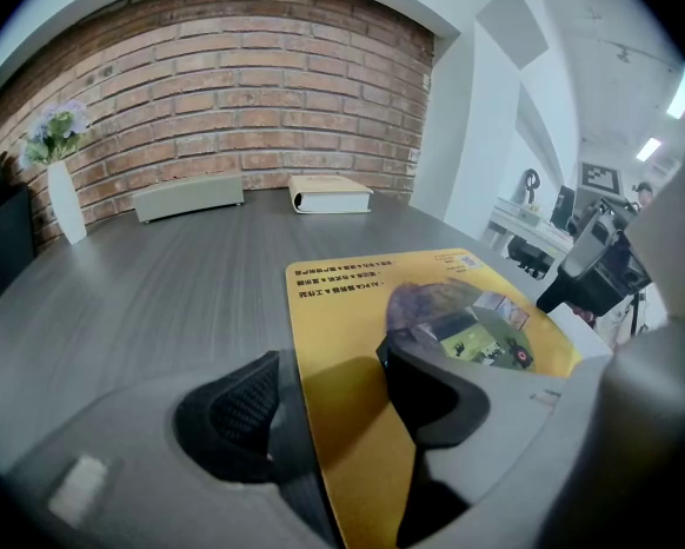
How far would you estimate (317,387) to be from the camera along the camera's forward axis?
99 mm

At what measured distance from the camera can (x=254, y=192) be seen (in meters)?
0.44

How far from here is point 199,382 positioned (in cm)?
8.5

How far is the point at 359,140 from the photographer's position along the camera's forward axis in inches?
19.89

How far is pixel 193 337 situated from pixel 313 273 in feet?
0.41

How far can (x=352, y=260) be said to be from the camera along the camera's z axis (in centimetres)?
21.1

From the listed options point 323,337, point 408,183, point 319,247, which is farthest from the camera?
point 408,183

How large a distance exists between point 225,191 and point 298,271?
0.30 m

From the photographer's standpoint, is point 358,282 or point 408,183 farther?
point 408,183

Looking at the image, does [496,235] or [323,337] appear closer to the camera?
[323,337]

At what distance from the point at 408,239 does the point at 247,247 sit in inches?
9.60

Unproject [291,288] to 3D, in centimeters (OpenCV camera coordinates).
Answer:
(-4.8, 1.3, 16.3)

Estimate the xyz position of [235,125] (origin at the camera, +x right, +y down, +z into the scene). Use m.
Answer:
(-0.282, -0.401, 0.341)

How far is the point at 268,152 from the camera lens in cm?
42.4

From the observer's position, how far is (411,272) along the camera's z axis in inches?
8.01

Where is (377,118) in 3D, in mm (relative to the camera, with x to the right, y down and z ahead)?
(125, -523, 476)

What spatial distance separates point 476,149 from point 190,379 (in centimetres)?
87.6

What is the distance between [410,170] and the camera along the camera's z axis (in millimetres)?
648

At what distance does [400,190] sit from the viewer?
0.69 m

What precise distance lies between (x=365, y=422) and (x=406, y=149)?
31.27 inches

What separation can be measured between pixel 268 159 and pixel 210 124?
0.642 feet

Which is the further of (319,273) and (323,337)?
(319,273)

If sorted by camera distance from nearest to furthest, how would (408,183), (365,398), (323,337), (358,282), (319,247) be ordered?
(365,398), (323,337), (358,282), (319,247), (408,183)
